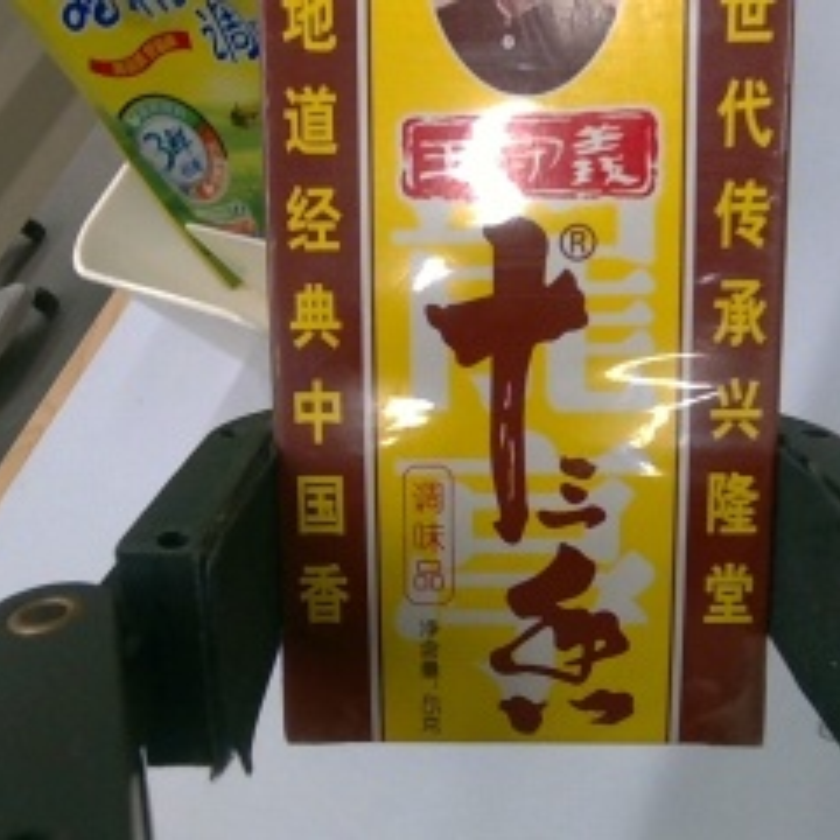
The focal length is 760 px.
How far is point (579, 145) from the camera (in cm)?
7.6
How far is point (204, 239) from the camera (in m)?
0.31
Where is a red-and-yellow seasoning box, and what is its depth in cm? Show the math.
Pixel: (526, 148)
Opposite edges: (278, 372), (775, 372)
Size in the image = 775 - 278 = 497 px
Actual size ≈ 5.2 cm
Distance from the camera = focal length × actual size / size in the image = 760 × 5.2 / 497 = 8.0 cm
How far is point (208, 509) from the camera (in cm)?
7.0
